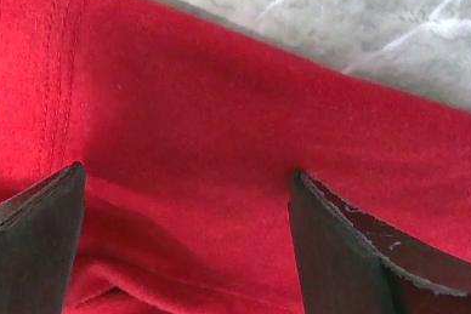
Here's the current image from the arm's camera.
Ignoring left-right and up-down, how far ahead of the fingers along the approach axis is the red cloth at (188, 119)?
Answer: About 1.0 centimeters.
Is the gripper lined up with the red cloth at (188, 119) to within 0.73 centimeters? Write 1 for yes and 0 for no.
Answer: 0
